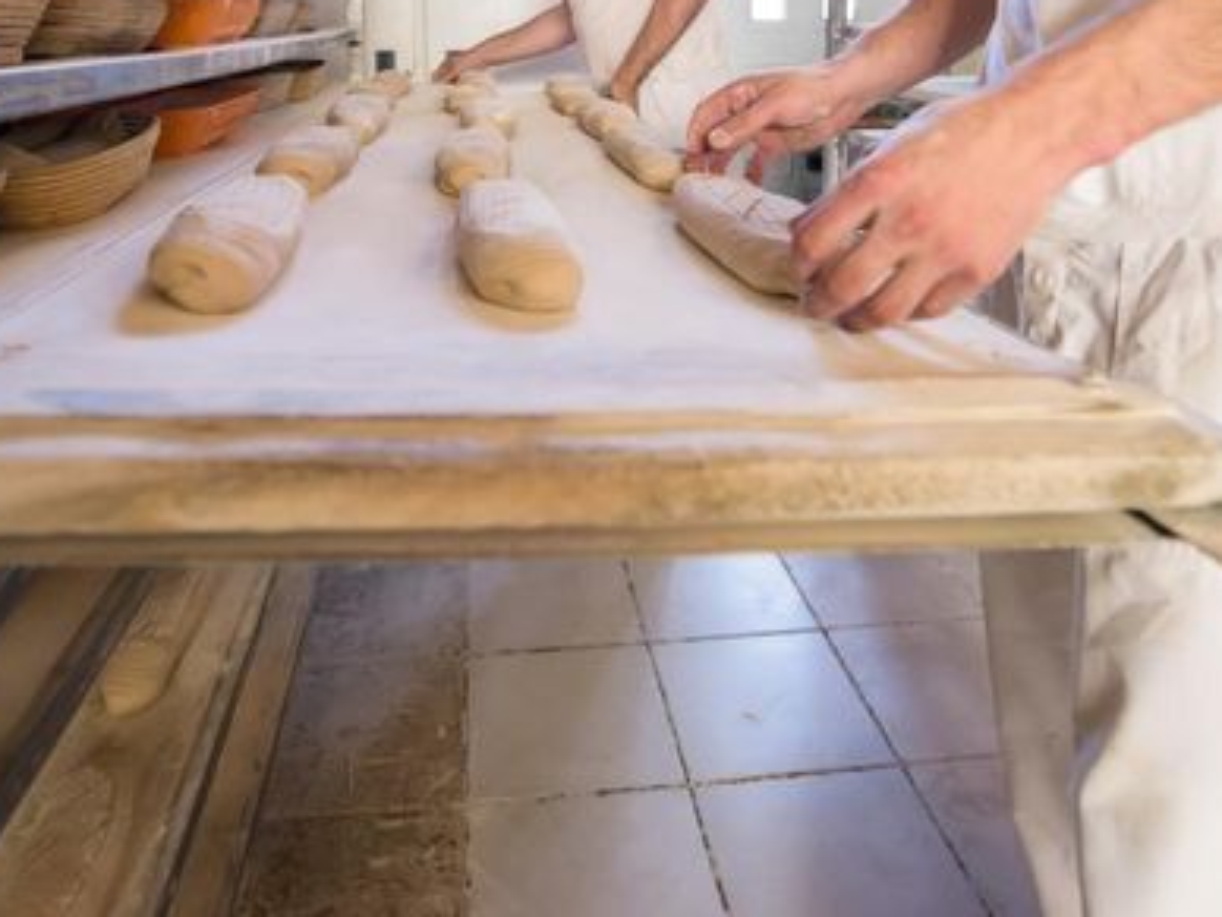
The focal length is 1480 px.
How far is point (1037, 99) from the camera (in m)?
0.795
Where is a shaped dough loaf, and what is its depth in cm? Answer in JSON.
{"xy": [231, 244], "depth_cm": 98.9}
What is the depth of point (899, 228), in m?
0.788
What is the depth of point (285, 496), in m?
0.657
